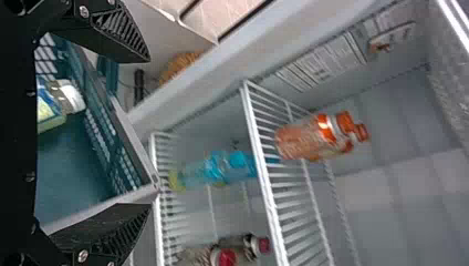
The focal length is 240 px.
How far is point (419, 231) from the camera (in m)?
0.52
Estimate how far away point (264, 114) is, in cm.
46.0
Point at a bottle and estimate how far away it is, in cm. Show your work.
Location: (314, 135)
Opposite edges: (276, 144), (353, 124)
Apparent span = sqrt((353 - 276)^2 + (144 - 124)^2) = 80 px
Actual span: about 12.9 cm
Depth = focal length * actual span / apparent span = 240 * 12.9 / 80 = 38.7 cm
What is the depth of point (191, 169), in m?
0.52
